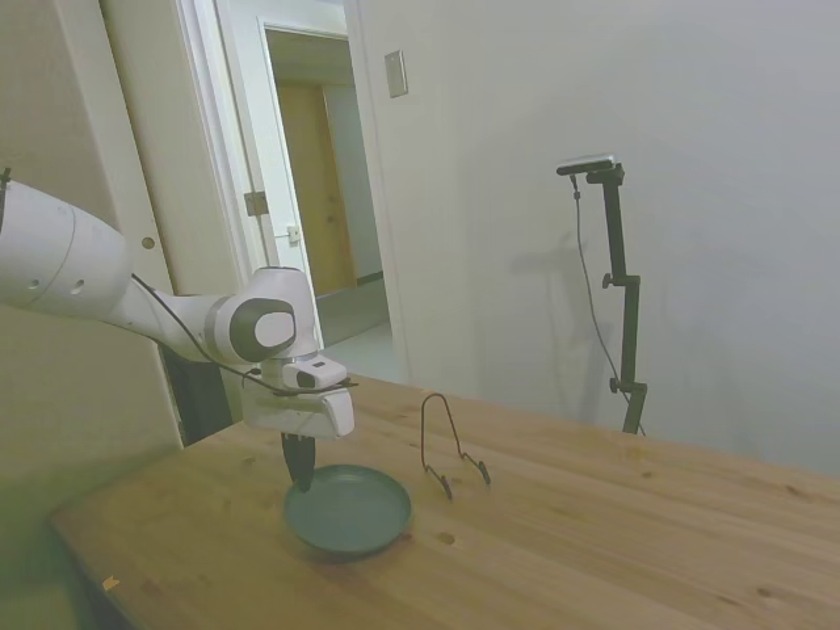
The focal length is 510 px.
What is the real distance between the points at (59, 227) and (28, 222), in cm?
2.4
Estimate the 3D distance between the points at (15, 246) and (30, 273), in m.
0.027
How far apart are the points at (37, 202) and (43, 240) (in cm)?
3.5
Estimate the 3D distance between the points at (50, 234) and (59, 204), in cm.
3.9
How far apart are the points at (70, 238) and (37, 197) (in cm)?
4.2
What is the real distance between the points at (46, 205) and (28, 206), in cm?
1.7
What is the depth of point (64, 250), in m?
0.458
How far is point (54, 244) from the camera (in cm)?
45.1
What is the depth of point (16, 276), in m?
0.438
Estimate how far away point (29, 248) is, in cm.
43.6
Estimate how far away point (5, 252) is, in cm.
42.4
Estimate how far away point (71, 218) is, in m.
0.471
